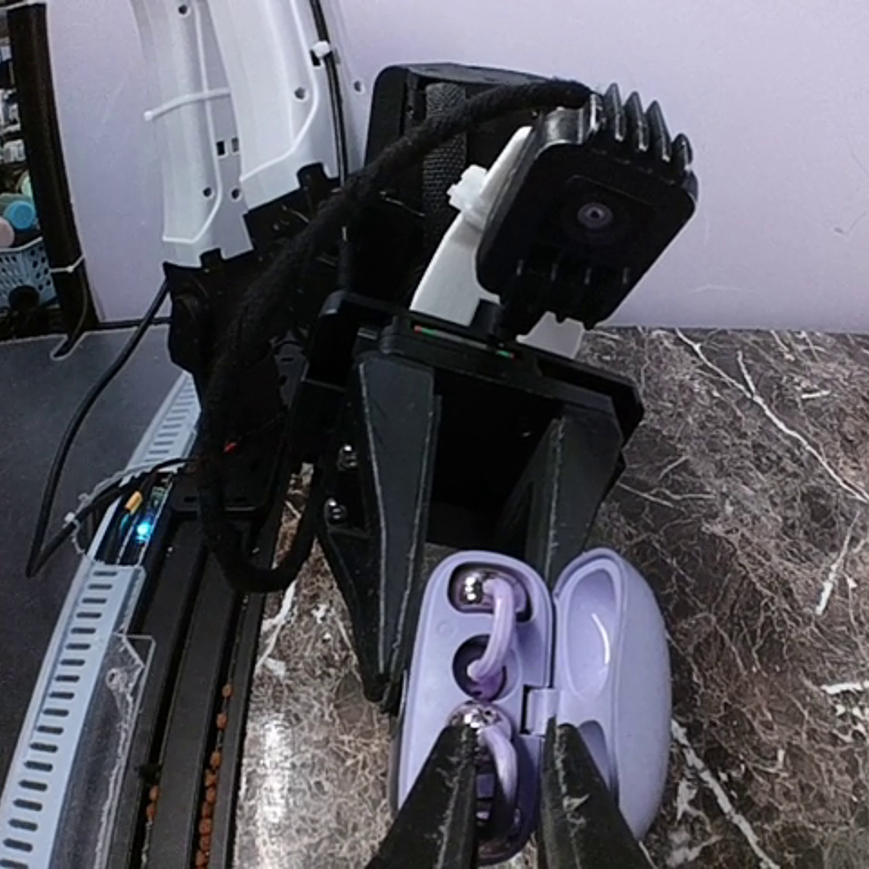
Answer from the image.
* **required vertical gripper shift to the lavender charging case at pixel [618, 679], wrist frame:** up: 6 mm
* **forward reach from the jaw tips to the lavender charging case at pixel [618, 679]:** 10 mm
* **the lavender charging case at pixel [618, 679] offset from gripper (L/R):** right: 19 mm
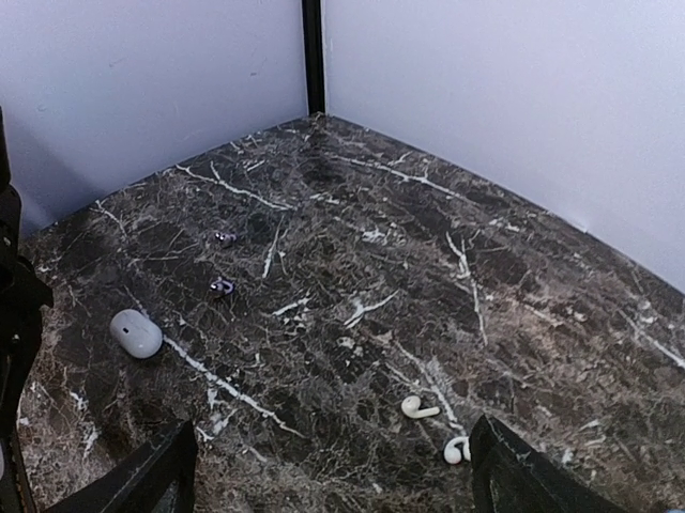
* **forward reach from the jaw tips to the pale closed case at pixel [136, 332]:** 187 mm
* **the pale closed case offset from gripper (L/R):** left: 187 mm
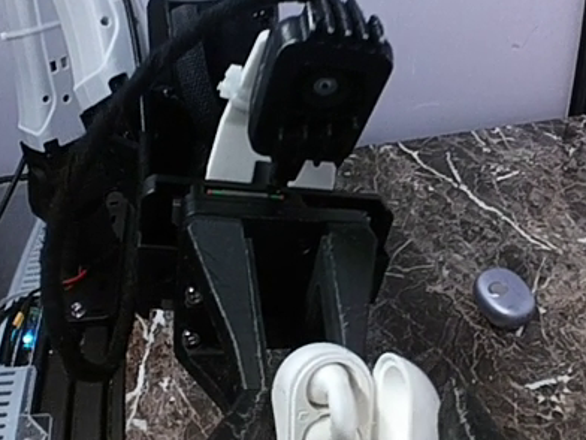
* **forward reach from the jaw tips to the pale earbud:** 12 mm
* **the pale earbud offset from gripper (L/R):** left: 4 mm
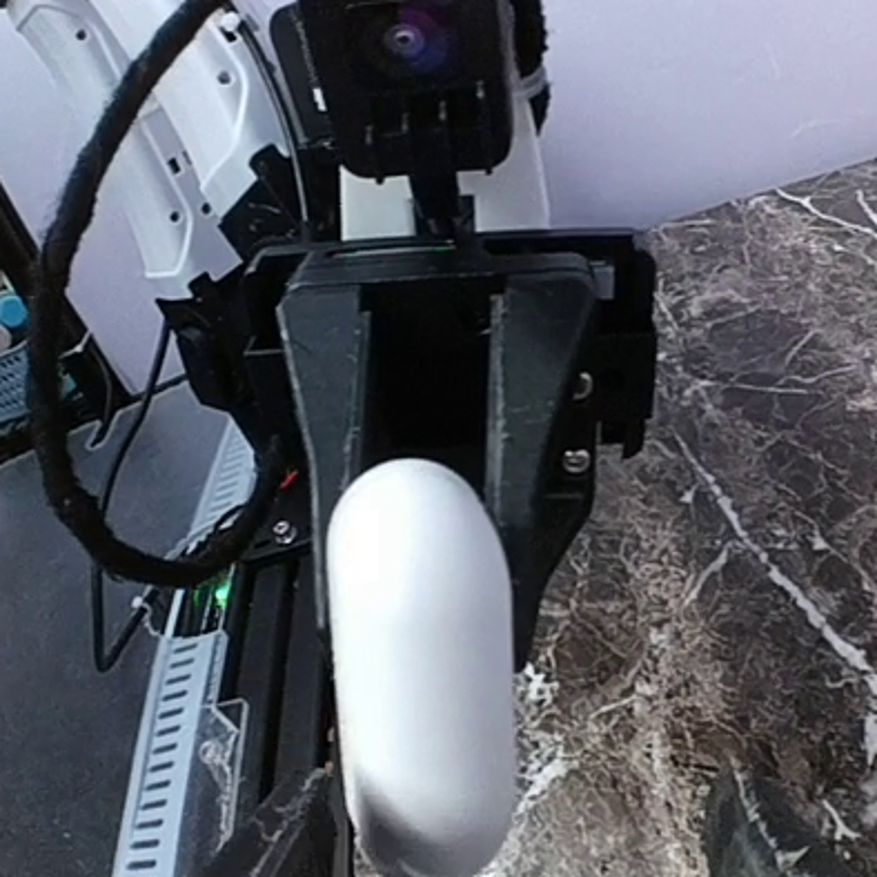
* **forward reach from the jaw tips to the case:** 9 mm
* **the case offset from gripper (L/R):** left: 13 mm
